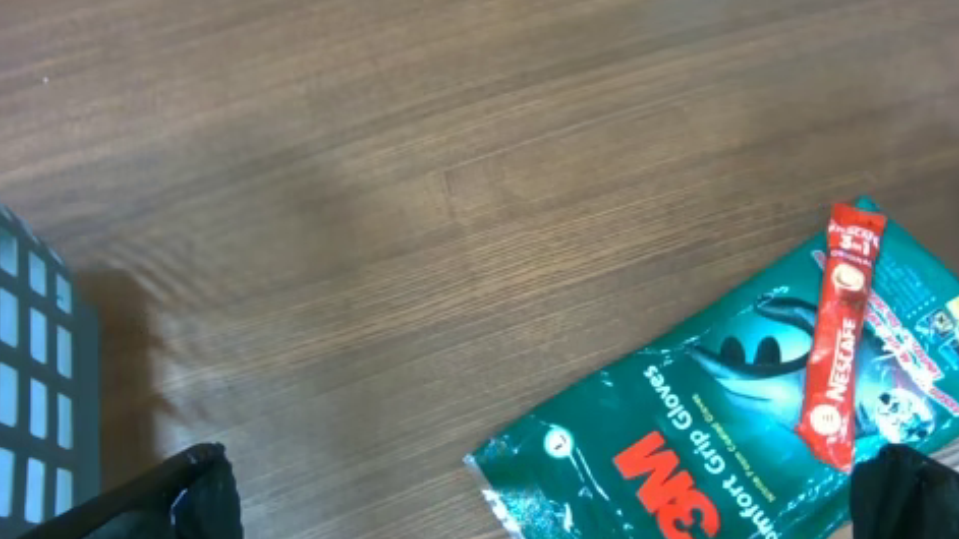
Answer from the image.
If you sort the green foil pouch and the red packet at (854, 232) by x ascending, which is at index 0, the red packet at (854, 232) or the green foil pouch?
the green foil pouch
To crop this photo so the green foil pouch is cut out but the red packet at (854, 232) stays in, which side should be trimmed: right or left?
left
Treating the image as a 2D array with row 0 at the bottom, is the red packet at (854, 232) in a higher-numbered row than the green foil pouch?
yes
Scanning the photo from top to bottom, which of the green foil pouch or the red packet at (854, 232) would you reach last?
the green foil pouch
